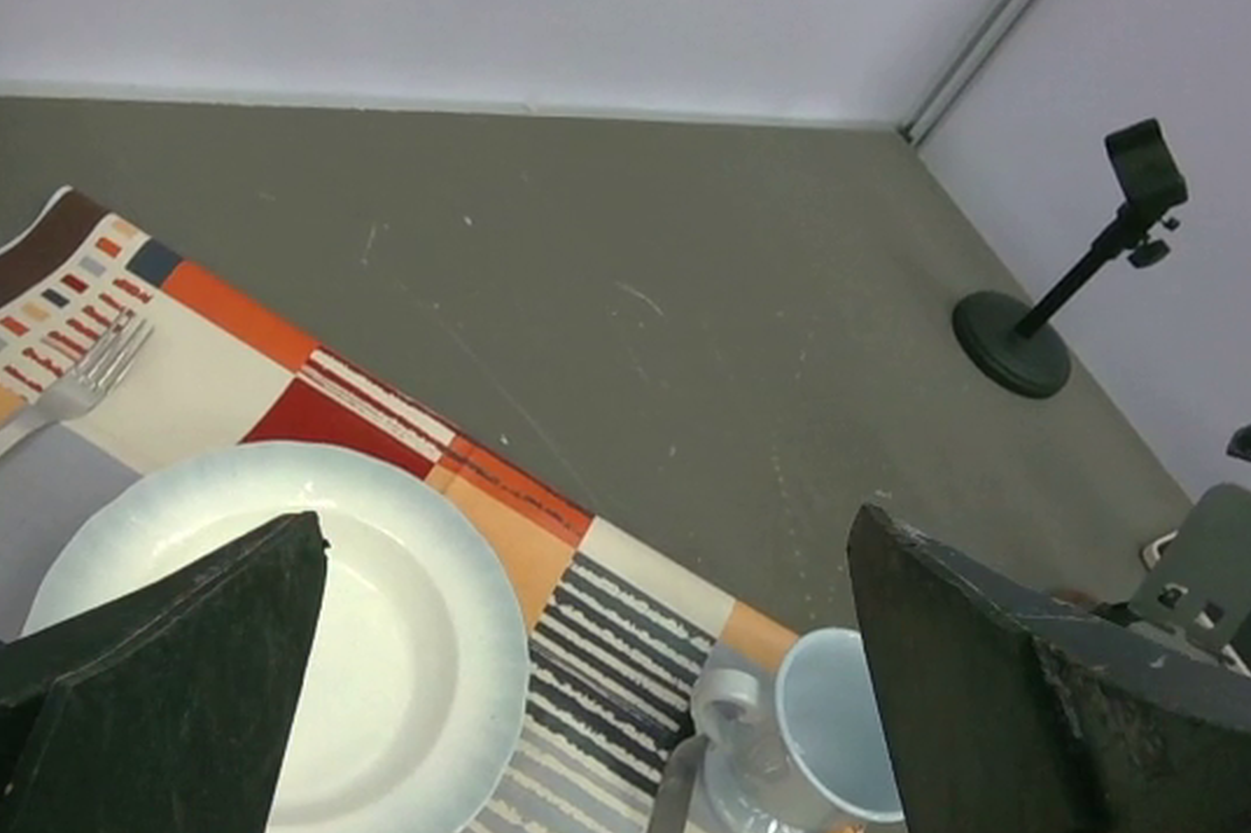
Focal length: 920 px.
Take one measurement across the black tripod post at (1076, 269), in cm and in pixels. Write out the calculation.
Real size ≈ 20.4 cm
Edges: (985, 373), (1172, 162)
Size in pixels = √((1172 - 985)² + (373 - 162)²) = 282 px
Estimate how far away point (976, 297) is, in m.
0.80
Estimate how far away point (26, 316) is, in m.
0.48
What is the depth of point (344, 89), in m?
0.69
